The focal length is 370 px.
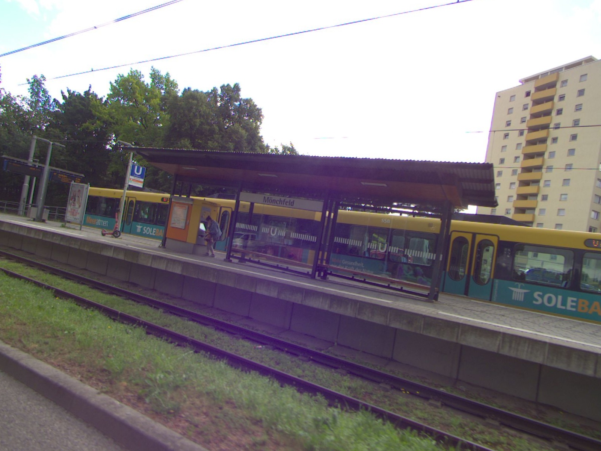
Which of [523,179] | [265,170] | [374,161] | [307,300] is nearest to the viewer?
[307,300]

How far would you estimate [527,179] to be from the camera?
3089 inches

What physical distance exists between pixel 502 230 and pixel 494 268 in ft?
3.87

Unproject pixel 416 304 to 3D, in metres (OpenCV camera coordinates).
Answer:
(2.38, 1.59, 7.70)

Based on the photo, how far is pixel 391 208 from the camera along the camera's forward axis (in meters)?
10.7

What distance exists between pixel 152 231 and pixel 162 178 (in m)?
9.93

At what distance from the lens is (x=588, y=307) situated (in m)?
10.7

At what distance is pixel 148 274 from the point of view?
36.4 feet

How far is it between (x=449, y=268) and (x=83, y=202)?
647 inches

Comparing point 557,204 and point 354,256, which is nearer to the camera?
point 354,256

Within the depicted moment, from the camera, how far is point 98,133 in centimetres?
3952

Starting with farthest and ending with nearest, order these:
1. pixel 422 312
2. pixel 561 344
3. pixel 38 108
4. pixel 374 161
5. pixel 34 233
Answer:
pixel 38 108
pixel 34 233
pixel 374 161
pixel 422 312
pixel 561 344

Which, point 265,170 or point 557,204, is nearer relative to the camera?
point 265,170

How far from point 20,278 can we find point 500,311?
12.3m

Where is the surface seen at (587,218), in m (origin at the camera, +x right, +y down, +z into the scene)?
(50.72, -1.19, 67.38)

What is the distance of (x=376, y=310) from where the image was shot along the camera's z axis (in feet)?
22.8

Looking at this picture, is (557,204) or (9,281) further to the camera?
(557,204)

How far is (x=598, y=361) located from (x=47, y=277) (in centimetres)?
1237

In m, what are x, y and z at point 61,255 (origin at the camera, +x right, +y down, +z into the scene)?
(-8.99, 1.07, 13.58)

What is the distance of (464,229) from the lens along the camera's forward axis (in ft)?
41.3

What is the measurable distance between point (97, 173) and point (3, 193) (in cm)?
853

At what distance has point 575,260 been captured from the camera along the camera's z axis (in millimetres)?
10991

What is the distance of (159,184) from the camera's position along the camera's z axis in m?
31.7
